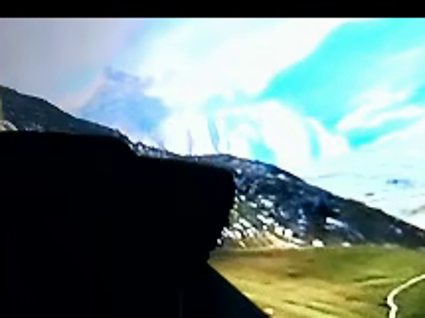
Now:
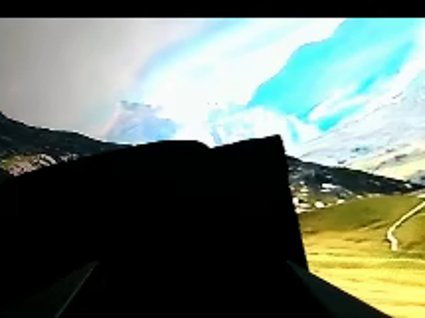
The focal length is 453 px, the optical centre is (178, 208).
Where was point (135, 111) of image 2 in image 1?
[120, 83]
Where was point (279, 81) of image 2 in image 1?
[306, 72]
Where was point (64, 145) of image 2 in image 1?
[30, 113]
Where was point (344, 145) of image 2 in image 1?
[379, 172]
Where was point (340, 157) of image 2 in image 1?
[370, 187]
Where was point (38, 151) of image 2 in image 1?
[3, 116]
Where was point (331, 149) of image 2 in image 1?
[360, 174]
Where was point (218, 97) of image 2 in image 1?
[223, 81]
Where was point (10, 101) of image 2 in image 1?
out of view
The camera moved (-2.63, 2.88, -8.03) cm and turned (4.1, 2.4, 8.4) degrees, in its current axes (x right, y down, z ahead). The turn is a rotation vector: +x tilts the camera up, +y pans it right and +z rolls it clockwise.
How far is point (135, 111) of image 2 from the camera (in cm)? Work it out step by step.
Same point in image 1: (120, 83)
Lens distortion: small
Corrected for the turn = (120, 83) rotated by (-4.1, -2.4, -8.4) degrees = (87, 127)
Disparity in x = 87 - 135 = -48 px
Pixels from centre = 87 - 178 = -91 px
Depth = (focal length * move right - pixels from centre * move ahead) / disparity = (453 * (-2.63) - (-91) * (-8.03)) / (-48) = (-1191.39 - 730.73) / (-48) = -1922.12 / (-48) = 40.0 cm
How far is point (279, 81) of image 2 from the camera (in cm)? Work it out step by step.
Same point in image 1: (306, 72)
Lens distortion: small
Corrected for the turn = (306, 72) rotated by (-4.1, -2.4, -8.4) degrees = (265, 92)
Disparity in x = 265 - 279 = -14 px
Pixels from centre = 265 - 178 = 87 px
Depth = (focal length * move right - pixels from centre * move ahead) / disparity = (453 * (-2.63) - 87 * (-8.03)) / (-14) = (-1191.39 - (-698.61)) / (-14) = -492.78 / (-14) = 35.2 cm
